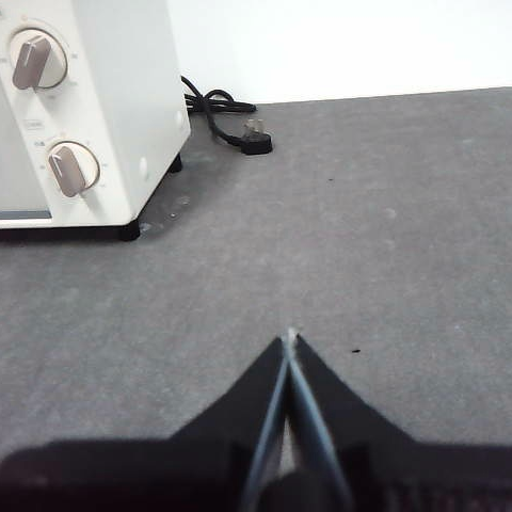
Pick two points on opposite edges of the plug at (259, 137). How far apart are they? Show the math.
True span ≈ 3.3 cm
Endpoints: (242, 137), (270, 137)
Span in pixels = 270 − 242 = 28 px
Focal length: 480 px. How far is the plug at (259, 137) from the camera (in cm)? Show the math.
Depth = focal length × true span ÷ span in pixels = 480 × 3.3 ÷ 28 = 56.6 cm
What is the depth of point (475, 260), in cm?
35.9
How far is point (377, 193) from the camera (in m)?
0.46
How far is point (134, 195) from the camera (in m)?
0.38
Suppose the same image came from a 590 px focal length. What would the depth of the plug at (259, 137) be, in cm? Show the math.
Depth = focal length × true span ÷ span in pixels = 590 × 3.3 ÷ 28 = 69.5 cm
